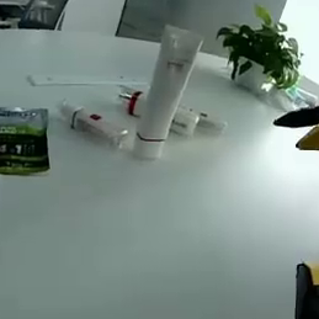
### Can I get the width of the tall tube seen at (162, 96)?
roughly 4 centimeters

### Compute the depth of the tall tube seen at (162, 96) in camera coordinates.
It's 33 centimeters away.

